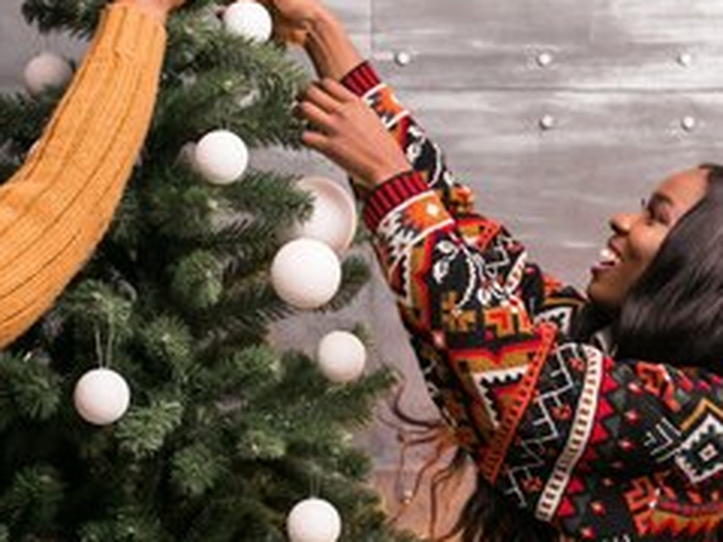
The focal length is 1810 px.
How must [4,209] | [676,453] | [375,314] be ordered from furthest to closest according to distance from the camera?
1. [375,314]
2. [676,453]
3. [4,209]

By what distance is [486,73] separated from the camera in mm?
3063

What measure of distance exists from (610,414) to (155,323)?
0.53m

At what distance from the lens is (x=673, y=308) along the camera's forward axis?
7.22ft

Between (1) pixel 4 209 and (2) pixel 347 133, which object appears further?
(2) pixel 347 133

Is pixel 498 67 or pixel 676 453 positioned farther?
pixel 498 67

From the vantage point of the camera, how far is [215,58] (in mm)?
2112

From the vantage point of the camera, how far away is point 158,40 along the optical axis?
192cm

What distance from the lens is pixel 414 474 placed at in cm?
307

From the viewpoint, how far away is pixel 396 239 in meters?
2.06

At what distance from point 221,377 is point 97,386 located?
7.1 inches

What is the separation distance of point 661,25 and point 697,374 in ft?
3.57

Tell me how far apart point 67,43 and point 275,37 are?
0.69m

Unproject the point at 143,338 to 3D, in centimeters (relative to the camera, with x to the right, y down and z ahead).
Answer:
(-25, 8, 208)

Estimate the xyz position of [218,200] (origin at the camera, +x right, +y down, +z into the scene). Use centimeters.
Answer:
(-16, -8, 208)

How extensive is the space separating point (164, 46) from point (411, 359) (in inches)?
47.0

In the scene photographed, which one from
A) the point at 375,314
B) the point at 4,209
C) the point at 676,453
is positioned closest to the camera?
the point at 4,209

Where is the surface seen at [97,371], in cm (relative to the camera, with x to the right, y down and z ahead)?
(-29, 11, 199)

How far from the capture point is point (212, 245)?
2.13 meters

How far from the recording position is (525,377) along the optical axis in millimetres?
2028

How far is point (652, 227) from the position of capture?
2.30 meters

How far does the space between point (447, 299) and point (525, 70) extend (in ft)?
3.69
